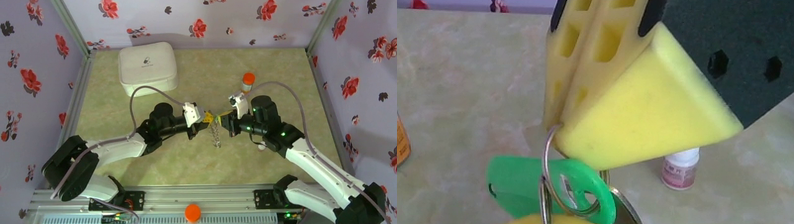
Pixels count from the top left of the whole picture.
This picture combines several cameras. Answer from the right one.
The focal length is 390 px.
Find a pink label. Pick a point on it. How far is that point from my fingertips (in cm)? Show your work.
Where the fingertips would meet: at (550, 209), depth ~ 9.5 cm
Pink label: at (679, 169), depth ~ 32.3 cm
Forward = object depth - fingertip depth = 32.3 - 9.5 = 22.8 cm
Right of the fingertips ~ 11.1 cm
Down from the fingertips ~ 3.9 cm
Total distance = sqrt(forward**2 + right**2 + down**2) = sqrt(22.8**2 + 11.1**2 + 3.9**2) = 25.7 cm
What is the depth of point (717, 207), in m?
0.318
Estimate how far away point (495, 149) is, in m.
0.399
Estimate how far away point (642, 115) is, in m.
0.086
